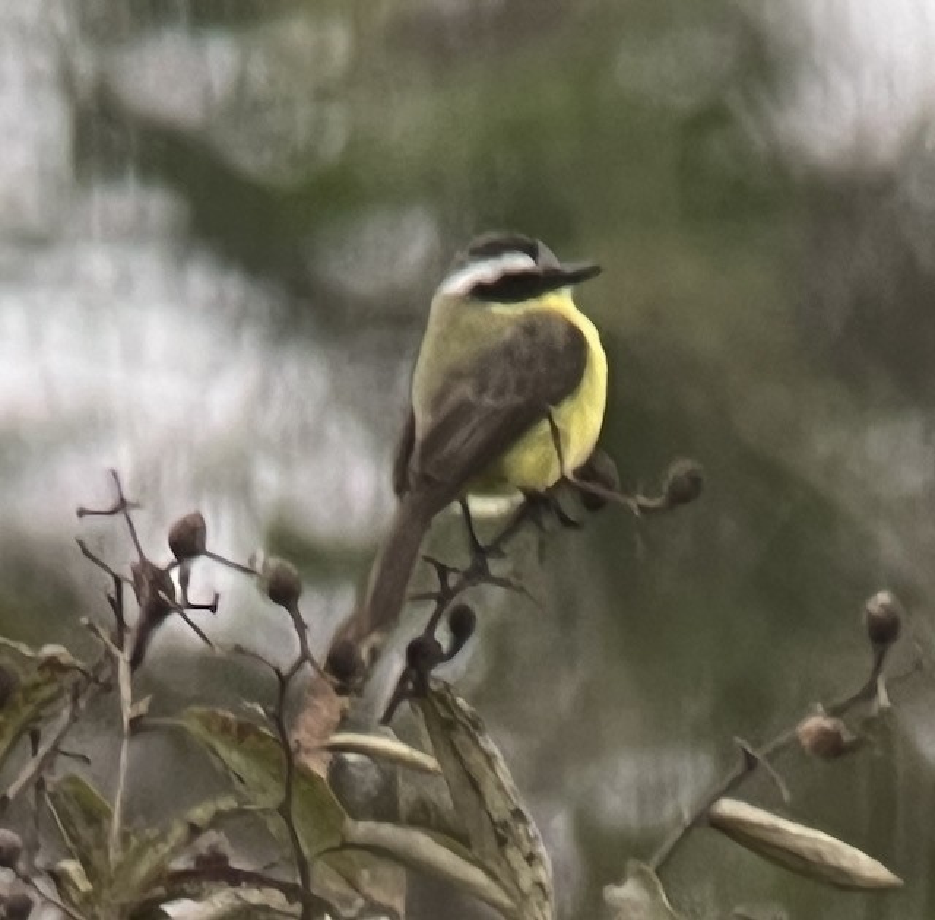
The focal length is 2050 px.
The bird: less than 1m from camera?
yep
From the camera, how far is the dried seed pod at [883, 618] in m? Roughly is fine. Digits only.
0.69
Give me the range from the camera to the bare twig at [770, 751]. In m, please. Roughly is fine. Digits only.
0.72
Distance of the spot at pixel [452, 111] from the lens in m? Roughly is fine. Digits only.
0.79
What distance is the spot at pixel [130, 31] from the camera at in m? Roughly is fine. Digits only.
0.80
